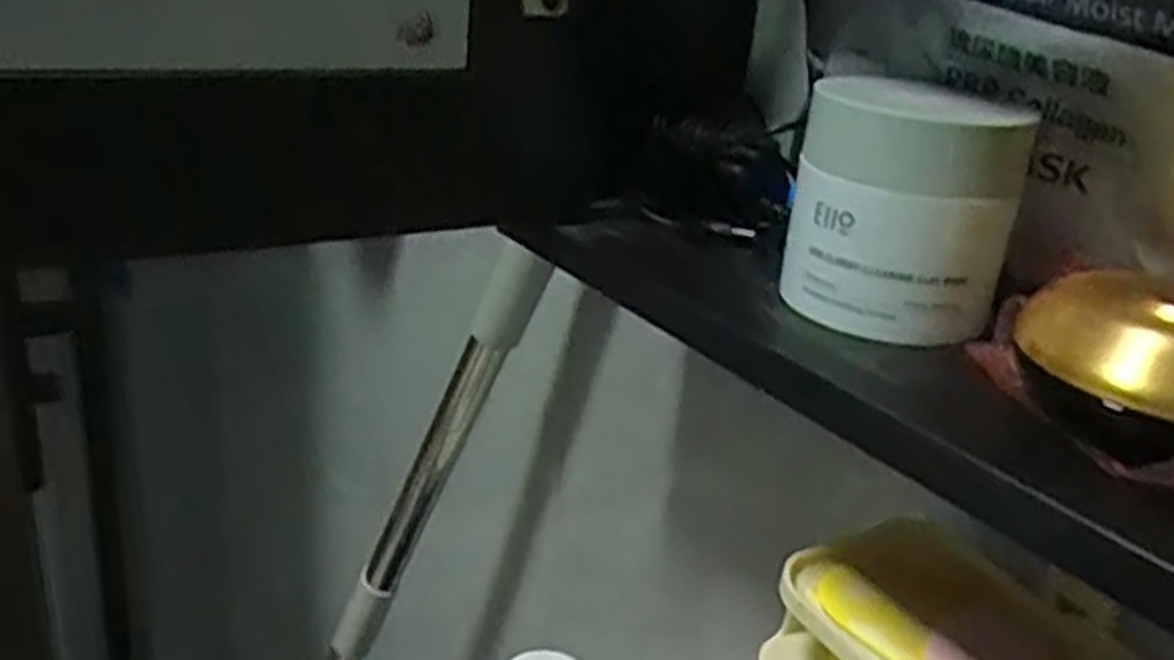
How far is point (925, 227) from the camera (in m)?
0.314
